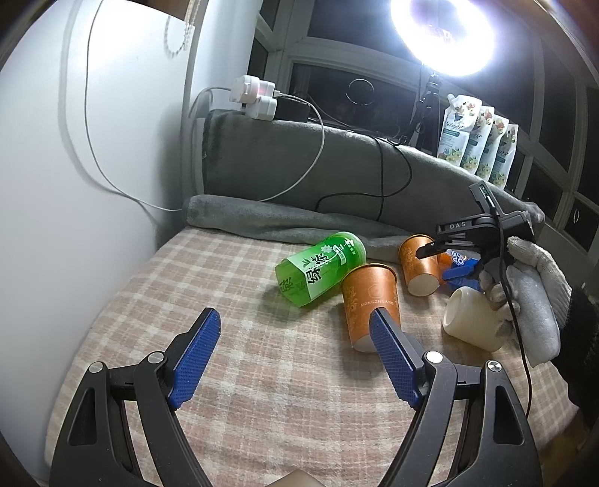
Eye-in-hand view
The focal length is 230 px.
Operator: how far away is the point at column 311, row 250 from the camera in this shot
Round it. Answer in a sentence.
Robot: That's 28 centimeters.
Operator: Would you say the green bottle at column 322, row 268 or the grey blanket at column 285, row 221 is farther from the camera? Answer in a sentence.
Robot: The grey blanket sits farther back.
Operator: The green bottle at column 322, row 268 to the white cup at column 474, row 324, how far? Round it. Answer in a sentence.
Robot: That's roughly 22 centimeters.
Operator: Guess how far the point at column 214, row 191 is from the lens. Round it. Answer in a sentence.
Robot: It's about 42 centimeters away.
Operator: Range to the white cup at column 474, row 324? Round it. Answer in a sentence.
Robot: It's 22 centimeters away.
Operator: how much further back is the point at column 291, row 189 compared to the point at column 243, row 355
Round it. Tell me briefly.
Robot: Around 20 centimeters deeper.
